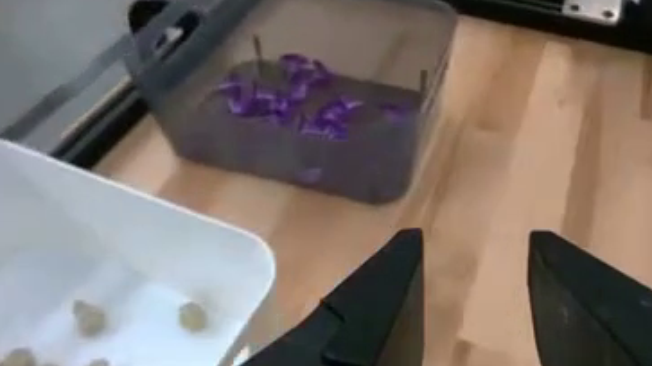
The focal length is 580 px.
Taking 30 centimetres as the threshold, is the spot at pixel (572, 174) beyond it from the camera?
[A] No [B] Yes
[B]
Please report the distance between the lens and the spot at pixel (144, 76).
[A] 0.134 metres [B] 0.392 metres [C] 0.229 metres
[B]
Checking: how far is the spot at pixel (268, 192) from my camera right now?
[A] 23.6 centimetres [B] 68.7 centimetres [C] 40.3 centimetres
[C]
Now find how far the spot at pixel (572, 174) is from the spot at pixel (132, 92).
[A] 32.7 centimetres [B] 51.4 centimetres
[A]
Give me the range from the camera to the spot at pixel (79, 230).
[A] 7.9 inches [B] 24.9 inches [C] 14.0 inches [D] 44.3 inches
[C]
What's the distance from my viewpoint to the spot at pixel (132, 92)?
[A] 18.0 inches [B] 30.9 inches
[A]
